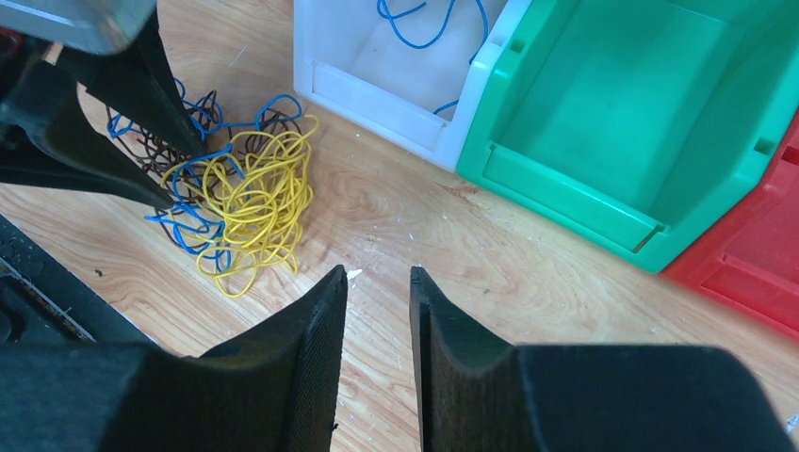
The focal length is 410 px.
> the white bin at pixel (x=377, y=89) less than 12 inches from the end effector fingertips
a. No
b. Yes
b
